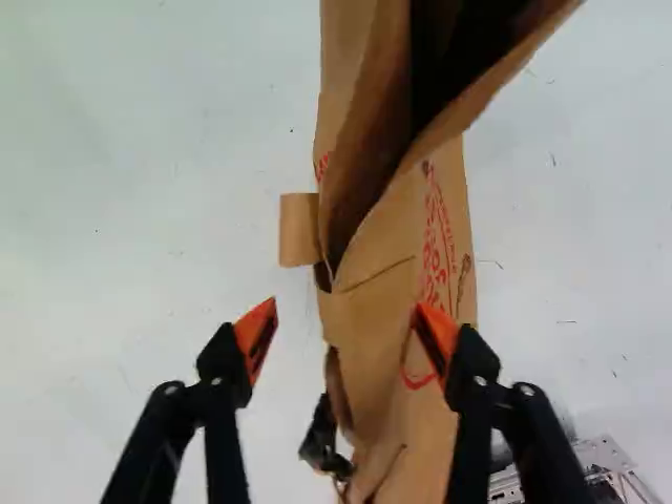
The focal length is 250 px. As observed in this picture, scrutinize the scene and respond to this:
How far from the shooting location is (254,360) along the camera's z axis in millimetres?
144

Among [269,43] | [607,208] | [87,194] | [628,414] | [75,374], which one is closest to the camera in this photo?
[269,43]

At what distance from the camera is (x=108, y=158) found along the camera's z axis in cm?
37.9

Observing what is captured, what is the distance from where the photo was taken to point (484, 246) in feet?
1.262

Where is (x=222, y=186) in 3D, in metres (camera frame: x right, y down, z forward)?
(-0.190, -0.115, 0.382)

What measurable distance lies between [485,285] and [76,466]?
1107 mm

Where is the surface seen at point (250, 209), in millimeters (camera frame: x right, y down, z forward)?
(-150, -82, 390)

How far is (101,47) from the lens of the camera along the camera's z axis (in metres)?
0.331

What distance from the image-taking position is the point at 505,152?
34.4 cm

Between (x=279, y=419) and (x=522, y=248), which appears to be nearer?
(x=522, y=248)

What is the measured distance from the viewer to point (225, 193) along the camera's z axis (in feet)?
1.263

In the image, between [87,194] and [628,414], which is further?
[628,414]

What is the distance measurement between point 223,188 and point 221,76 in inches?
5.83

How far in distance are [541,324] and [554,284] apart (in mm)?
74

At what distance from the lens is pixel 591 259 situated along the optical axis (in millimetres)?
380

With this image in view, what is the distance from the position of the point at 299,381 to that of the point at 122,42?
1.960ft

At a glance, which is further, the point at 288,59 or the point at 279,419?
the point at 279,419

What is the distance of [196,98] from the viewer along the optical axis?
34.6 centimetres

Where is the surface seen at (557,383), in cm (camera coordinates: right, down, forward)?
(38.1, 22.1, 45.1)

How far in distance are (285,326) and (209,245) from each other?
0.188 meters

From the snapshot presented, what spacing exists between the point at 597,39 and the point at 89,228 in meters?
0.790

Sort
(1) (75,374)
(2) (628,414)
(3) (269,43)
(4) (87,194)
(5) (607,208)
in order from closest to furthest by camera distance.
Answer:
(3) (269,43)
(5) (607,208)
(4) (87,194)
(2) (628,414)
(1) (75,374)

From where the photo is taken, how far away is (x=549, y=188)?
354 millimetres
